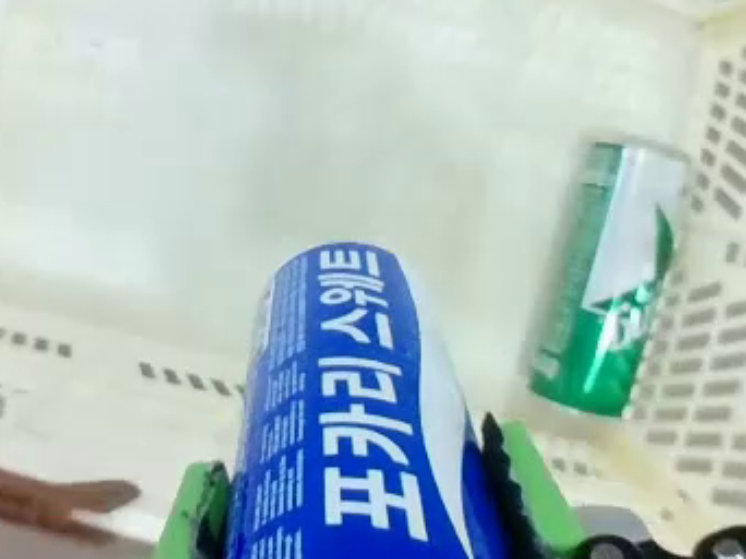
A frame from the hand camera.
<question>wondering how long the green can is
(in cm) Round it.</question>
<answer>13 cm</answer>
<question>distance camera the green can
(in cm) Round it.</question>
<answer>35 cm</answer>
